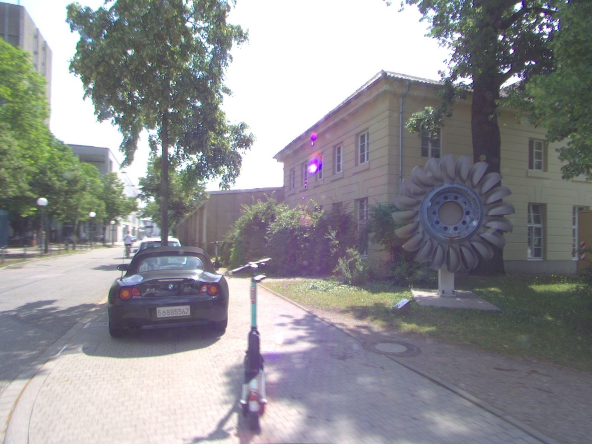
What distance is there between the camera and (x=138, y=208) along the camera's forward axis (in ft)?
185

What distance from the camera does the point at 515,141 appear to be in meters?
17.9

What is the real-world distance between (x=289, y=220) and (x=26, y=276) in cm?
1058

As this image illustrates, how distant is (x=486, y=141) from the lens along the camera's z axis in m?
14.1

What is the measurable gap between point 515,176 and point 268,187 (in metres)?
16.8

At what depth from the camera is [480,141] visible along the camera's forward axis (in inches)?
558

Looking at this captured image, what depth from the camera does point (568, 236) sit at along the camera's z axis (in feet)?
62.5

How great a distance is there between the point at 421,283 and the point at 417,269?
45 centimetres

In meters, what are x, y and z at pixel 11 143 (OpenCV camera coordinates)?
(-15.39, -4.10, 19.59)

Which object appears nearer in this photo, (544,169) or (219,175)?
(219,175)

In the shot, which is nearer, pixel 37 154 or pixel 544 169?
pixel 544 169

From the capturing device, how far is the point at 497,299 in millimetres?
8325

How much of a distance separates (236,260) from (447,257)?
10.00 m

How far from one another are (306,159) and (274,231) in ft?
36.7

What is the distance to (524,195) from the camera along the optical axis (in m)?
18.1

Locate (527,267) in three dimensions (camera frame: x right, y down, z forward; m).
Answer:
(11.37, 2.14, 17.87)

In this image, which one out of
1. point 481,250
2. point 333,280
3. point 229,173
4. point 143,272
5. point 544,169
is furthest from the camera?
point 544,169

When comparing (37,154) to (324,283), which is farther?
(37,154)

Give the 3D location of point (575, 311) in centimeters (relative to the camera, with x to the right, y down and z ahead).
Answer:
(546, 169, 711)

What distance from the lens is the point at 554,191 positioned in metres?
18.8

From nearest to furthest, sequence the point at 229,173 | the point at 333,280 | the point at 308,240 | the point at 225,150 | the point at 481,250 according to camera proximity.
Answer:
1. the point at 481,250
2. the point at 225,150
3. the point at 229,173
4. the point at 333,280
5. the point at 308,240

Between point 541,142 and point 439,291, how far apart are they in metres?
13.7

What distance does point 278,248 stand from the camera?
1410cm
